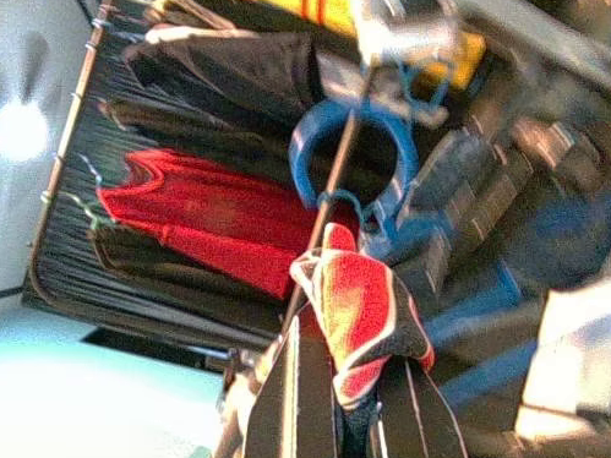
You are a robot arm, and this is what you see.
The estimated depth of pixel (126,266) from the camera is 80 cm.
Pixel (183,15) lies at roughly 73 cm from the camera.
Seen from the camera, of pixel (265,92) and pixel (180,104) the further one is pixel (180,104).
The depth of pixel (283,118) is 73 cm.
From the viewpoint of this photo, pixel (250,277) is 80 cm away.
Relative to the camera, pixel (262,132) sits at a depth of 76 cm.
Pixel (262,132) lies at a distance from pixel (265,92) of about 7 cm.
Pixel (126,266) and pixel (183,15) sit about 39 cm from each other.
